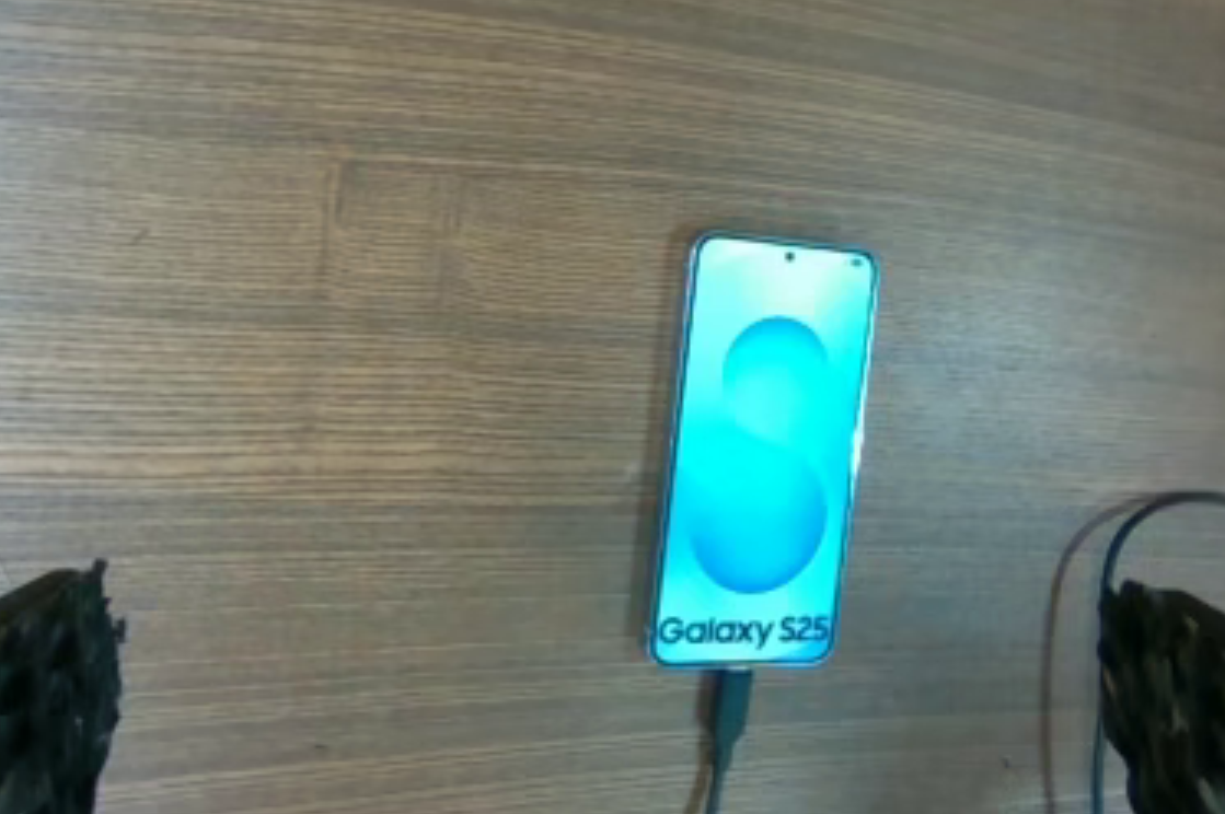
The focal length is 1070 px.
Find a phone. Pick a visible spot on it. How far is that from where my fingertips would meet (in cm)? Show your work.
Where the fingertips would meet: pixel (621, 636), depth ≈ 9.5 cm
Phone: pixel (779, 310), depth ≈ 36.4 cm
Ahead = object depth − fingertip depth = 36.4 − 9.5 = 26.9 cm
Right of the fingertips ≈ 5.1 cm
Down from the fingertips ≈ -1.7 cm
Distance = √(ahead² + right² + down²) = √(26.9² + 5.1² + (-1.7)²) = 27.4 cm
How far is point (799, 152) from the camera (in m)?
0.373
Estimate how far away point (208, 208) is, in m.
0.307
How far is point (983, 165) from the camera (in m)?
0.400
